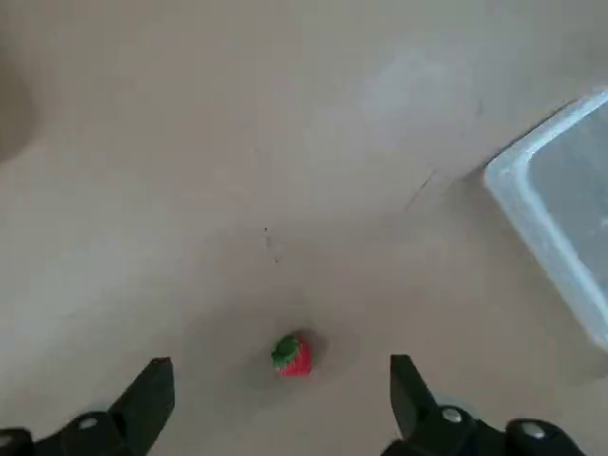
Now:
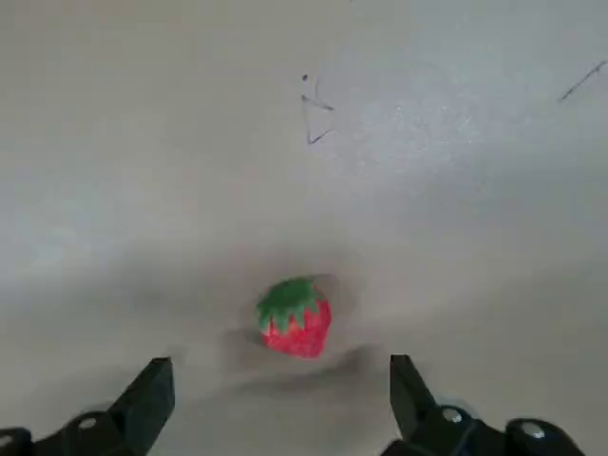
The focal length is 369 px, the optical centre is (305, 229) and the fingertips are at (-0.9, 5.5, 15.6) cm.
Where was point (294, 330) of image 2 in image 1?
[289, 366]
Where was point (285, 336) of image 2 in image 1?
[285, 369]
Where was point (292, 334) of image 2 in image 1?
[288, 368]
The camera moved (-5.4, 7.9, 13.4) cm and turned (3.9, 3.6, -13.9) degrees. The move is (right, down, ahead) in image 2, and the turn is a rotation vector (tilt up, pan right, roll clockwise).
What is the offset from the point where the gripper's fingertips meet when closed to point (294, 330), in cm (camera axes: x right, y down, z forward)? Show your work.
In image 1: (289, 366)
Lens distortion: small
Without the rotation = (289, 366) rotated by (-3.9, -3.6, 13.9) degrees = (228, 385)
Parallax in x = 228 - 294 = -66 px
Pixels from centre = 228 - 305 = -77 px
Depth = (focal length × move right - pixels from centre × move ahead) / parallax = (369 × (-5.4) - (-77) × 13.4) / (-66) = (-1992.6 - (-1031.8)) / (-66) = -960.8 / (-66) = 14.6 cm
Right of the camera = (x - centre x) × depth / focal length = (294 - 305) × 14.6 / 369 = -0.4 cm
Down from the camera = (y - centre y) × depth / focal length = (330 - 229) × 14.6 / 369 = 4.0 cm
Offset = (right, down, depth) - fingertips = (-0.4, 4.0, 14.6) - (-0.9, 5.5, 15.6) = (0.5, -1.5, -1.0) cm
Between the fingers? maybe
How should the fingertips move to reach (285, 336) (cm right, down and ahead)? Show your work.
In image 1: (285, 369)
Lens distortion: small
Without the rotation = (285, 369) rotated by (-3.9, -3.6, 13.9) degrees = (223, 387)
Parallax in x = 223 - 285 = -62 px
Pixels from centre = 223 - 305 = -82 px
Depth = (focal length × move right - pixels from centre × move ahead) / parallax = (369 × (-5.4) - (-82) × 13.4) / (-62) = (-1992.6 - (-1098.8)) / (-62) = -893.8 / (-62) = 14.4 cm
Right of the camera = (x - centre x) × depth / focal length = (285 - 305) × 14.4 / 369 = -0.8 cm
Down from the camera = (y - centre y) × depth / focal length = (336 - 229) × 14.4 / 369 = 4.2 cm
Offset = (right, down, depth) - fingertips = (-0.8, 4.2, 14.4) - (-0.9, 5.5, 15.6) = (0.1, -1.3, -1.2) cm
Between the fingers? maybe
